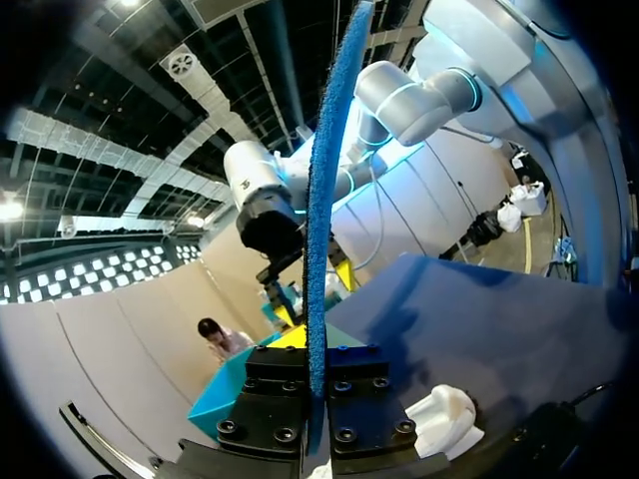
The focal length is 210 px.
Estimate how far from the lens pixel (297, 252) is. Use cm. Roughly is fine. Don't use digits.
Thirty-one centimetres.
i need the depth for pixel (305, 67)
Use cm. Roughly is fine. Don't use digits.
Four hundred thirty centimetres.
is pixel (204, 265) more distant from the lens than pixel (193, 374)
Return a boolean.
True
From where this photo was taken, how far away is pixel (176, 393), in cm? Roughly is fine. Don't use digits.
One hundred twenty-seven centimetres.
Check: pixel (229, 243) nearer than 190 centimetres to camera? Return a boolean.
False
